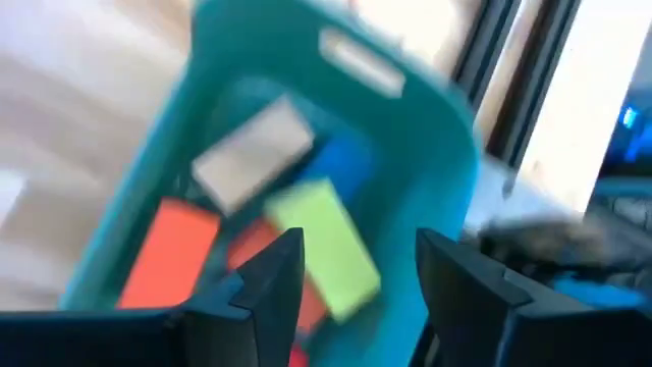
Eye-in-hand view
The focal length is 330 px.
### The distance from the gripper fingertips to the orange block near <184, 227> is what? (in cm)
about 9.4 cm

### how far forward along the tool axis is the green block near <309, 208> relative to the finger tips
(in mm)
about 68 mm

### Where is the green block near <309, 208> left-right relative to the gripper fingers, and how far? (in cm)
left: 2.3 cm

